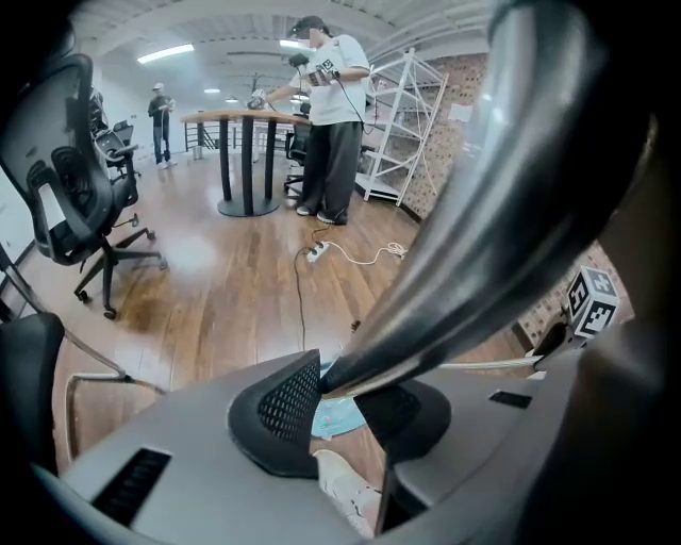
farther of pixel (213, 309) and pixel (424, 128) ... Pixel (424, 128)
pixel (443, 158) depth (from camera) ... 152.1 cm
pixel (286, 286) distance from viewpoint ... 79.7 cm
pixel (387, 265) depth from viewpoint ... 113.9 cm
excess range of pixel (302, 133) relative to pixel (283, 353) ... 107.5 cm
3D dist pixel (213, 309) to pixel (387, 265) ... 108.6 cm
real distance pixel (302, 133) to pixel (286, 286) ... 197.8 cm
